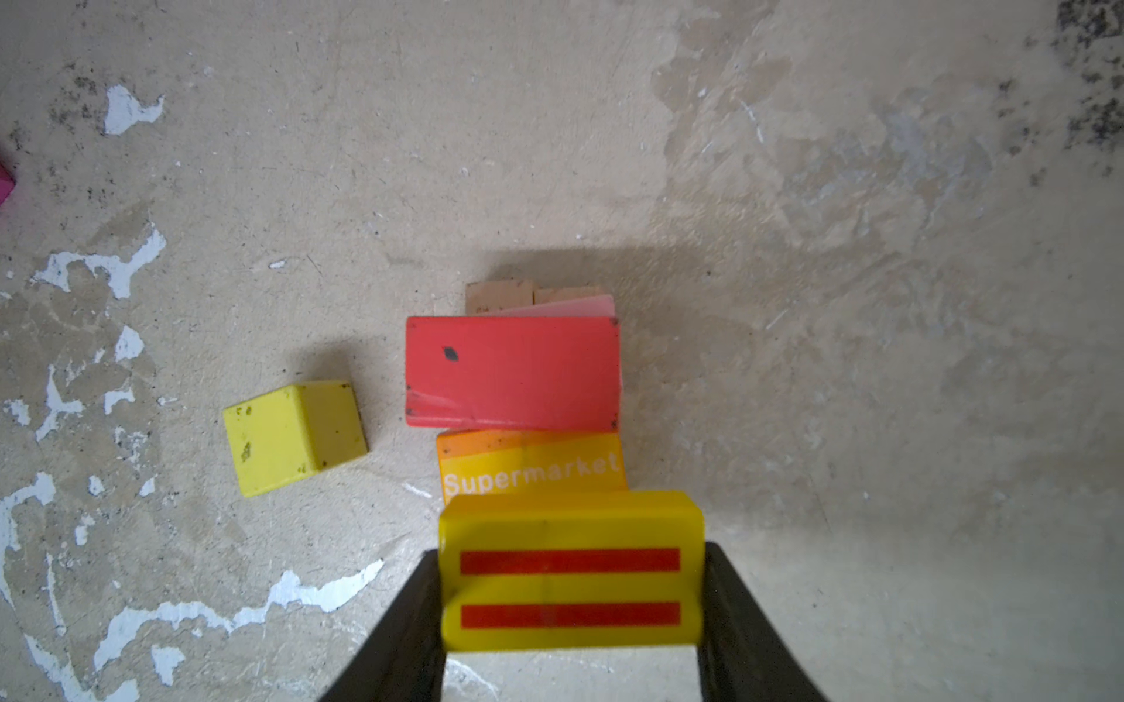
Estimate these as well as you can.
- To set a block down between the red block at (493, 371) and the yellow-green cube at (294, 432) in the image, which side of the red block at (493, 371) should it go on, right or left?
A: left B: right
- A
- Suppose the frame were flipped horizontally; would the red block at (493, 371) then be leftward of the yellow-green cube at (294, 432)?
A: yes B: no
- A
